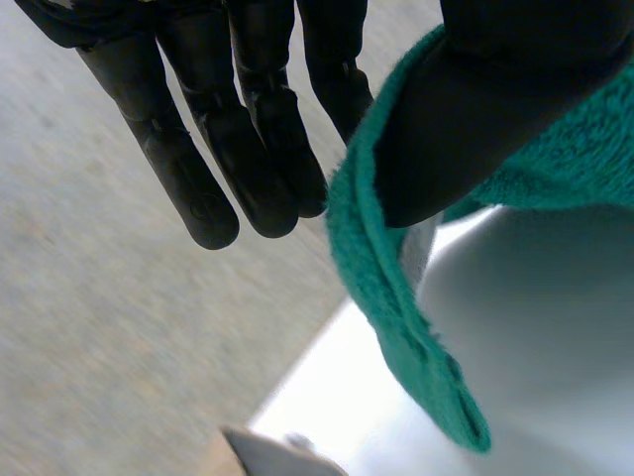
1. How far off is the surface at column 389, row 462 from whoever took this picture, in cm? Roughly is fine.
28 cm or so.
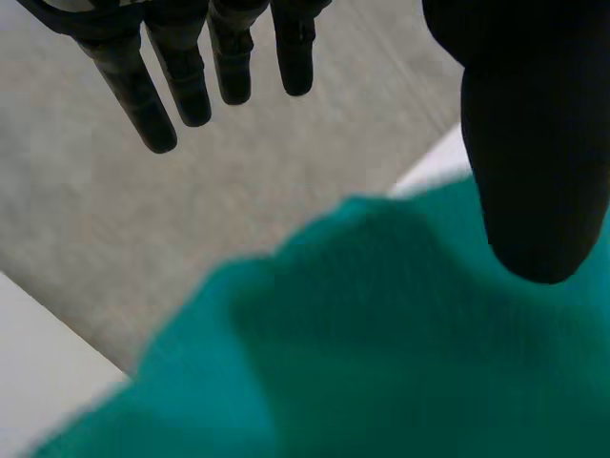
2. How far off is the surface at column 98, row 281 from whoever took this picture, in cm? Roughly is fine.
47 cm or so.
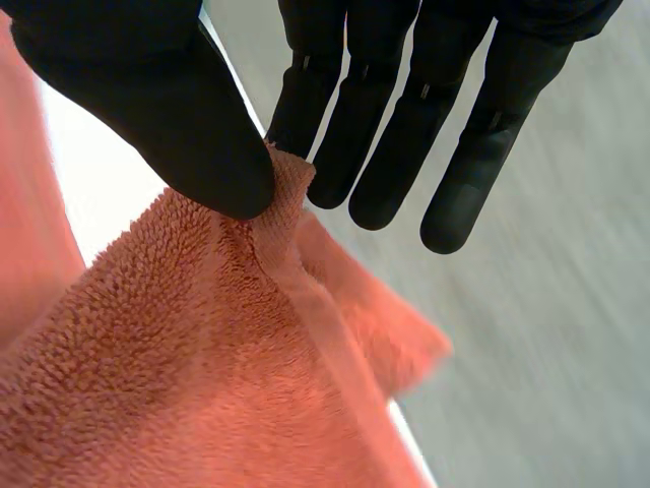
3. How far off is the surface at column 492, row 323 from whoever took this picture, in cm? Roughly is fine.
55 cm or so.
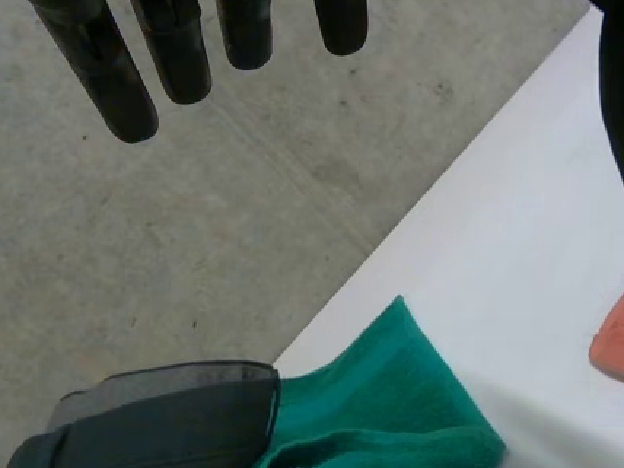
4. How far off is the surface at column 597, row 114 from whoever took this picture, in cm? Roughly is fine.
51 cm or so.
